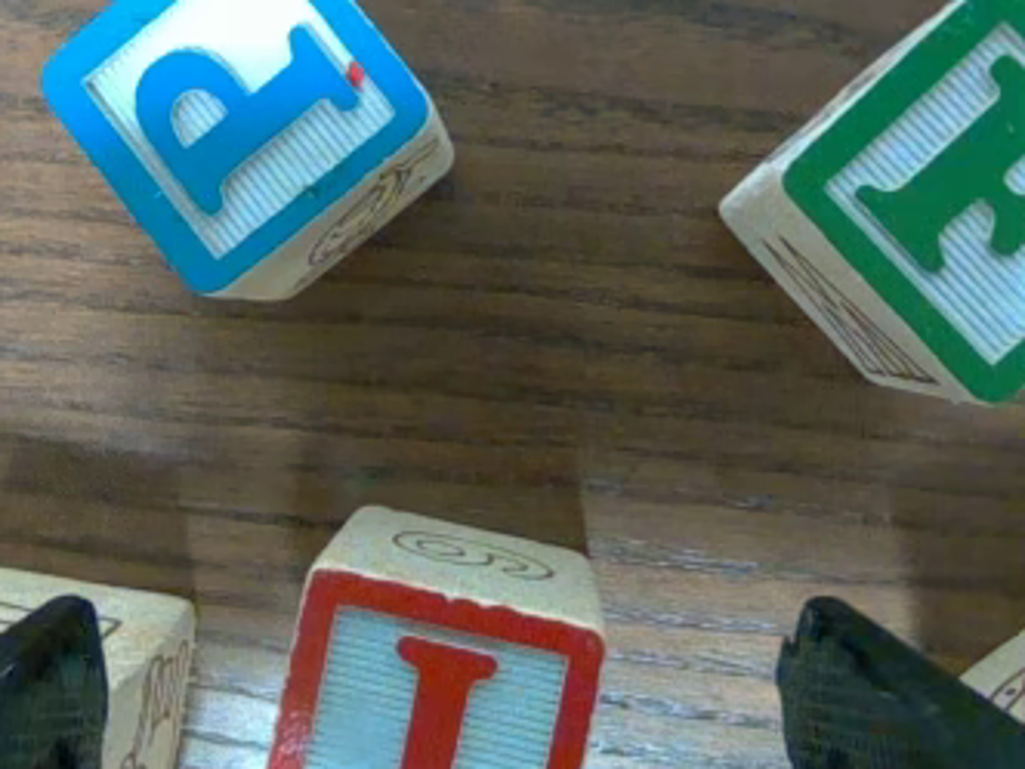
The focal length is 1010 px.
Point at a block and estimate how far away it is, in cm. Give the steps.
Position in the image: (245, 106)
Endpoints: (129, 208), (365, 18)
Size in pixels = √((365 - 129)² + (208 - 18)²) = 303 px
Actual size ≈ 2.9 cm
Distance = focal length × actual size / size in pixels = 1010 × 2.9 / 303 = 9.7 cm
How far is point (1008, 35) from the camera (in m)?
0.09
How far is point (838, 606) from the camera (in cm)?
9.1
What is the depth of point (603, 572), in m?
0.12
